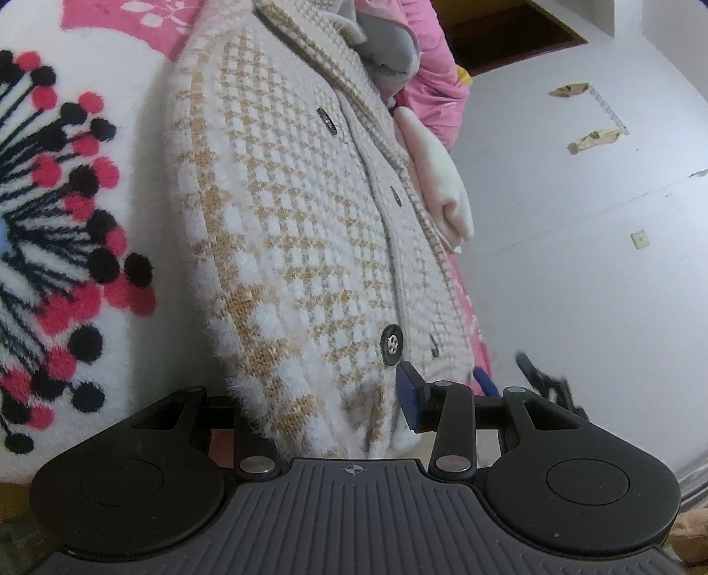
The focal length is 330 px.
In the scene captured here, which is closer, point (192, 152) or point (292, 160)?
point (192, 152)

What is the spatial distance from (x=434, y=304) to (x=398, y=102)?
0.654 meters

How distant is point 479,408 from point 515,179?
1.776m

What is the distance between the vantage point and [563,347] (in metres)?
1.278

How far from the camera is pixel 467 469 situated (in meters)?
0.060

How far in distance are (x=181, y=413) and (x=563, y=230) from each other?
1.712m

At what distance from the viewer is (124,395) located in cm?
7.6

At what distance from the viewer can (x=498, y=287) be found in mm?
1487

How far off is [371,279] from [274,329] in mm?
129

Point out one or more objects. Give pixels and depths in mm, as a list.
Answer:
- folded cream cloth [438,186]: 596 mm
- grey garment [385,49]: 469 mm
- pink quilt [438,84]: 746 mm
- fleece blanket [80,221]: 65 mm
- fluffy beige-and-white checked cardigan [310,230]: 161 mm

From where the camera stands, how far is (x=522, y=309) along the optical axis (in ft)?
4.627

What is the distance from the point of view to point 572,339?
1.266 meters

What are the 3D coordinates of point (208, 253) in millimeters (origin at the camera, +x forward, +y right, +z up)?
(95, -45, 11)

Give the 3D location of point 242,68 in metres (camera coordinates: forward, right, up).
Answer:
(0.152, -0.066, 0.129)

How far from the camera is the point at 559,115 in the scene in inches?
57.86

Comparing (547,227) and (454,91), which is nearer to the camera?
(454,91)

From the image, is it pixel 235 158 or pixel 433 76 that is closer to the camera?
pixel 235 158

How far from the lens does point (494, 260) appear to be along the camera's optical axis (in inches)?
59.88
